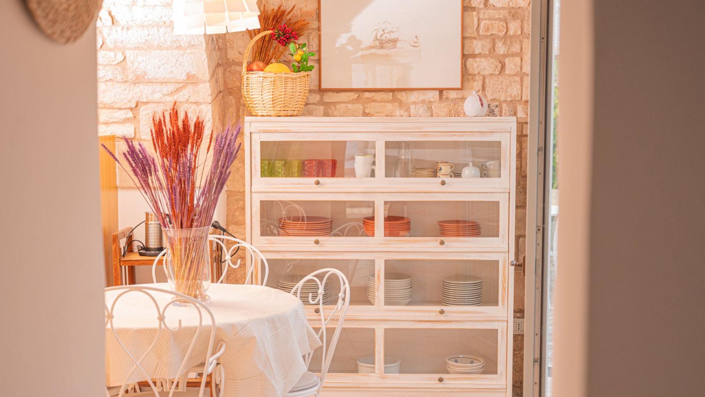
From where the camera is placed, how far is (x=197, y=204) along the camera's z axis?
2295 millimetres

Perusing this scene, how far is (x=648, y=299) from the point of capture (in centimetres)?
108

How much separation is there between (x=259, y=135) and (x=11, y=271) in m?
2.78

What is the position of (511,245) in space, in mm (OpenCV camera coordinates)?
(884, 259, 3527)

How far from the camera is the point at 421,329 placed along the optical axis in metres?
3.63

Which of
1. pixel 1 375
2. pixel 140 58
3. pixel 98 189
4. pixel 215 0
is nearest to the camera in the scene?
pixel 1 375

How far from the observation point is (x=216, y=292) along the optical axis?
2666 millimetres

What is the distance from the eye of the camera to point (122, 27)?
3293mm

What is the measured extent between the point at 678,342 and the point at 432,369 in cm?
269

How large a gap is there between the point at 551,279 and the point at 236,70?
2.49 m

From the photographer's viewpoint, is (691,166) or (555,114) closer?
(691,166)

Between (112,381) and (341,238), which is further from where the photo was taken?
(341,238)

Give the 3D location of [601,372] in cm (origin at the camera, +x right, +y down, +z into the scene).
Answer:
(43, 30, 109)

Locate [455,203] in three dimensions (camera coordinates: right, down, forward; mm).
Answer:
(580, 26, 3578)

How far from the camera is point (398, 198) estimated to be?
140 inches

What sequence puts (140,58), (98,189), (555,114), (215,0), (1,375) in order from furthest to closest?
(140,58)
(215,0)
(555,114)
(98,189)
(1,375)

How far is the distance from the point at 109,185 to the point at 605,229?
2916 millimetres

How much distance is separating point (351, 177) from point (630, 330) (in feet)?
8.42

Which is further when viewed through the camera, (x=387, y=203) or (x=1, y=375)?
(x=387, y=203)

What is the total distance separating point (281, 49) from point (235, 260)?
1325 mm

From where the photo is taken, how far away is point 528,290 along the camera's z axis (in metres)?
2.11

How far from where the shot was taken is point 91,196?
40.4 inches

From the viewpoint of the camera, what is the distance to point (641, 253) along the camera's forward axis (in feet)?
3.54
